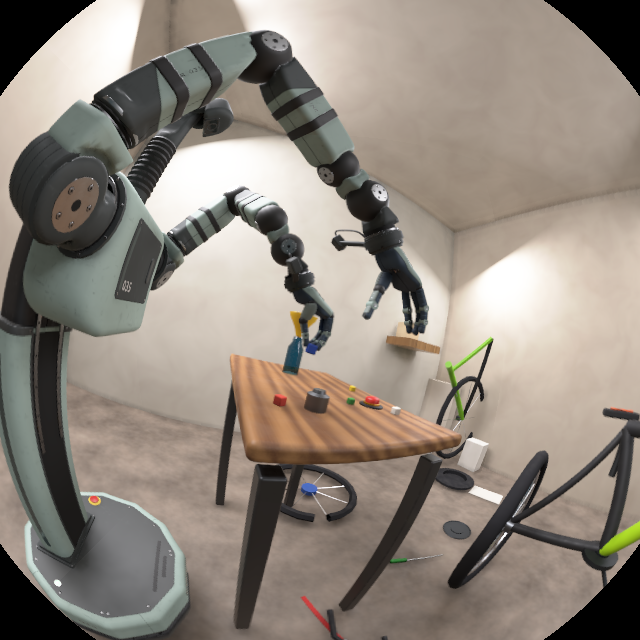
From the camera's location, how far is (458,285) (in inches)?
108.98

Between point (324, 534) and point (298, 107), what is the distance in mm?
1479

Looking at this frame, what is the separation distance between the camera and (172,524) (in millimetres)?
599

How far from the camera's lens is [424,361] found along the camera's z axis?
267.1 centimetres

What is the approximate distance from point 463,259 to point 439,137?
1750mm

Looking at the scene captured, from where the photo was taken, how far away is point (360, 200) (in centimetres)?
31.4

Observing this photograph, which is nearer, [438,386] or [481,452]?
[481,452]

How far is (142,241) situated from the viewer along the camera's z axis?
0.930 feet

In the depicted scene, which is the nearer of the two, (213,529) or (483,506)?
(213,529)

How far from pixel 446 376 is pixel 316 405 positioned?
9.043ft

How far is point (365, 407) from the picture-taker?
581mm

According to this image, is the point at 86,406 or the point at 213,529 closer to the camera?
the point at 213,529

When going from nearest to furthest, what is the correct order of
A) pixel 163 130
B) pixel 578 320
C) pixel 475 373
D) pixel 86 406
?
pixel 163 130
pixel 86 406
pixel 578 320
pixel 475 373

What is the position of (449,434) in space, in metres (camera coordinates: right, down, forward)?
(0.289, 0.256, 0.428)

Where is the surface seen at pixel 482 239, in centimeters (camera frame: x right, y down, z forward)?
(215.5, -106.7, 247.7)

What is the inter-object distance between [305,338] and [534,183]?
9.225 ft

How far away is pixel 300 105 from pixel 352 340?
2.127 meters

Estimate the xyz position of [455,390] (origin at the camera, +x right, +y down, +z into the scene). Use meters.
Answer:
(1.216, 0.633, 1.806)

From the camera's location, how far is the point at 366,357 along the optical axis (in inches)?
91.54

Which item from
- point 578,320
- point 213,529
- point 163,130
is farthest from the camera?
point 578,320

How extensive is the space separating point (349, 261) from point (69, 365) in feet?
9.436

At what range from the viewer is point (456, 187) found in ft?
6.739

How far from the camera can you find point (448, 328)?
9.146ft
